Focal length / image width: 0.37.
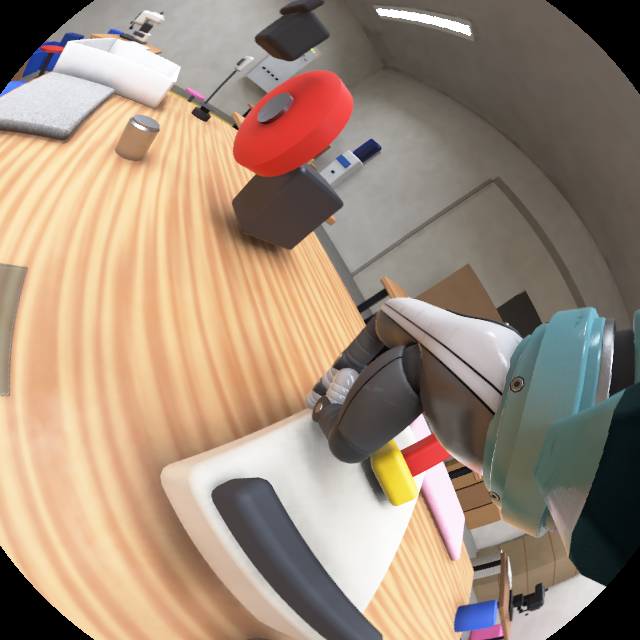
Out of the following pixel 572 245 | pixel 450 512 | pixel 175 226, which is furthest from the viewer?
pixel 572 245

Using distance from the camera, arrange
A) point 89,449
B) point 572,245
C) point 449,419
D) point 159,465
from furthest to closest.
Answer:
point 572,245
point 159,465
point 89,449
point 449,419

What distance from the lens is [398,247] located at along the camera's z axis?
136.30 inches

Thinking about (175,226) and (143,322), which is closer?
(143,322)

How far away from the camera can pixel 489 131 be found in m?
2.47

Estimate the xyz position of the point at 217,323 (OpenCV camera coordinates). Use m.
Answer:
(-0.106, 0.004, 0.228)

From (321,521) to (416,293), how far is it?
3.57m

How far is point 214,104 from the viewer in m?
3.25

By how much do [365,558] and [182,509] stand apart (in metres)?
0.11

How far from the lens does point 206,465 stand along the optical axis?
2.91 inches

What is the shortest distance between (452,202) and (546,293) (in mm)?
2011

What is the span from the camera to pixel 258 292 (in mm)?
311

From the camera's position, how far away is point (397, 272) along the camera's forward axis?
3.47 meters

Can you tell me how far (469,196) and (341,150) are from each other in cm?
279.8

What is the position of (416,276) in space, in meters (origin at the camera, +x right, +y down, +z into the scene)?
(1.455, -0.656, 3.316)

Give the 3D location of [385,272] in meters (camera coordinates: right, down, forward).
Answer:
(1.034, -0.750, 3.577)

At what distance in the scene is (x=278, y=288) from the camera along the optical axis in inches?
14.03

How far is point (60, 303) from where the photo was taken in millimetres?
98

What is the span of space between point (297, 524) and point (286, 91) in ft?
1.26

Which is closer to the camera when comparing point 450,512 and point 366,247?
point 450,512

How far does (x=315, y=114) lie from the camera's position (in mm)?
164

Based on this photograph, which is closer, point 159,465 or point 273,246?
point 159,465

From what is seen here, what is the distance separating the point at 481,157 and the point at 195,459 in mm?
4713
